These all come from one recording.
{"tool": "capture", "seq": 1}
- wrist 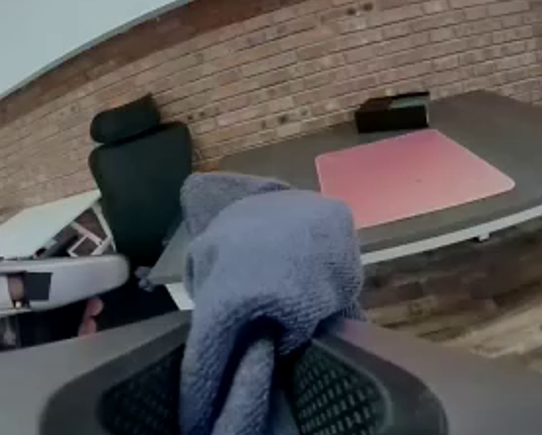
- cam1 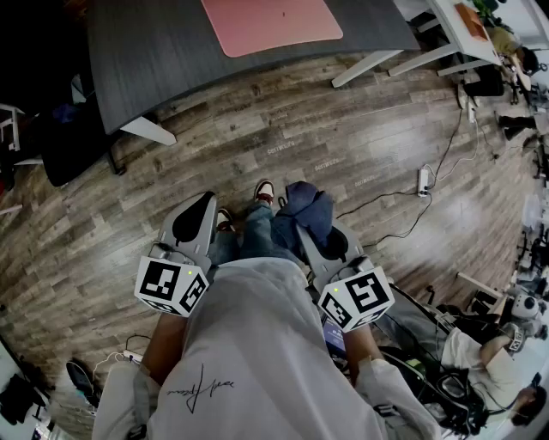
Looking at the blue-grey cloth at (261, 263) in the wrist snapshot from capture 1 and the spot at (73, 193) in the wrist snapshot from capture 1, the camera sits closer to the blue-grey cloth at (261, 263) in the wrist snapshot from capture 1.
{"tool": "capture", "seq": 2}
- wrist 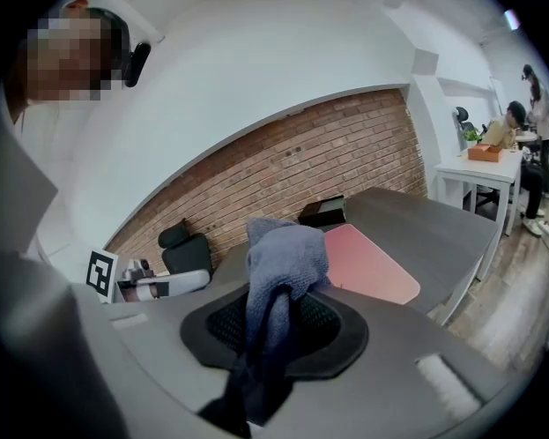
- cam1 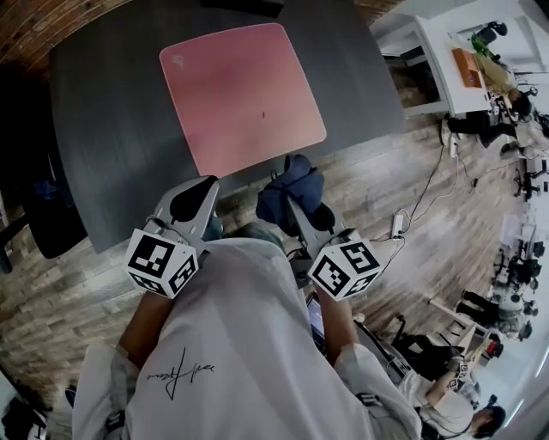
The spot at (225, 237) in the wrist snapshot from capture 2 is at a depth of 102 cm.
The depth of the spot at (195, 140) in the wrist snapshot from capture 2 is 68 cm.
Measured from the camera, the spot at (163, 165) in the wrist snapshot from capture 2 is 73 cm away.
